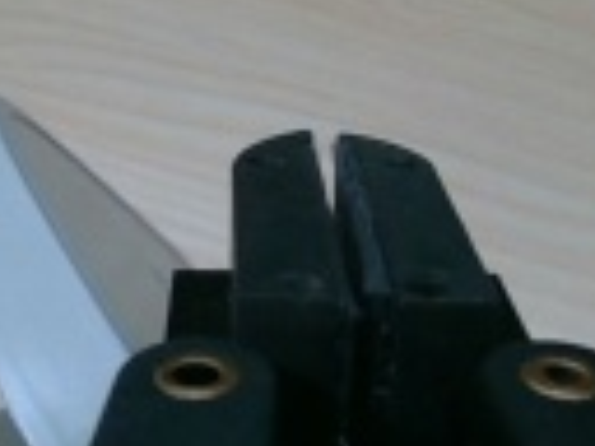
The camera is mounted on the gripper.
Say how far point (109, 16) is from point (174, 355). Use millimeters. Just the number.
331
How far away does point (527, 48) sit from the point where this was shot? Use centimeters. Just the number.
35.5
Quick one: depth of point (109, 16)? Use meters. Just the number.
0.386
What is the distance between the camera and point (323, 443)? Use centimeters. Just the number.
8.2
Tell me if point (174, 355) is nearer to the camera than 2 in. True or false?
False.
